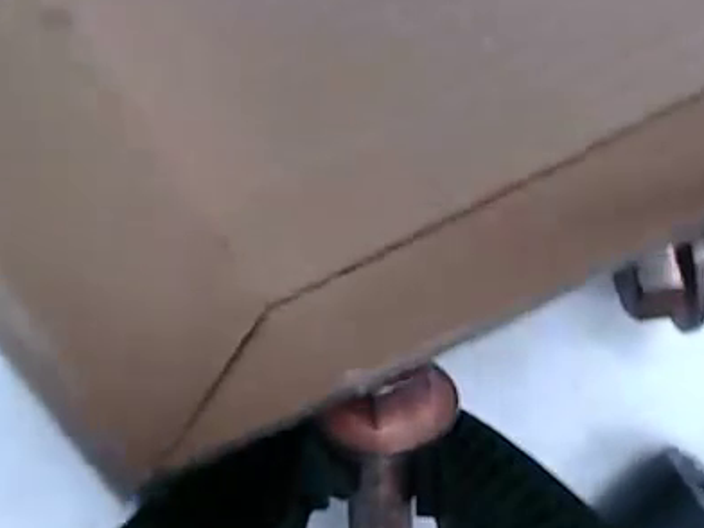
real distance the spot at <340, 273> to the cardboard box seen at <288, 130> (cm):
2.7
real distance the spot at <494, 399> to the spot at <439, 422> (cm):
3.1
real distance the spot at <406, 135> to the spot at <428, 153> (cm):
0.5
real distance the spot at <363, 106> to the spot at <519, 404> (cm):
6.0
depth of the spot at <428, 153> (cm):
13.9
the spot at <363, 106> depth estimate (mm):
138
